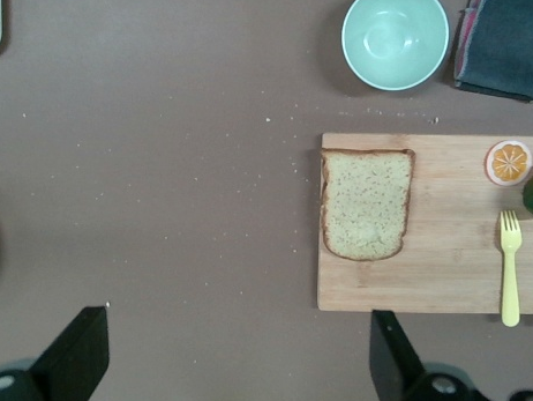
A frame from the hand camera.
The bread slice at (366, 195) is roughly 11 cm across.
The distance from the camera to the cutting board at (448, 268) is 58 cm.
